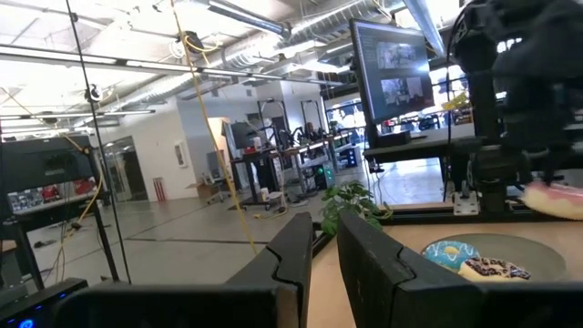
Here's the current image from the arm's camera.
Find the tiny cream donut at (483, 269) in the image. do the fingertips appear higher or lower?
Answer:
higher
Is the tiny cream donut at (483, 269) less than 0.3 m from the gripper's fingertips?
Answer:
no
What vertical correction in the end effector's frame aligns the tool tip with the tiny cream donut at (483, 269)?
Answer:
down 0.233 m
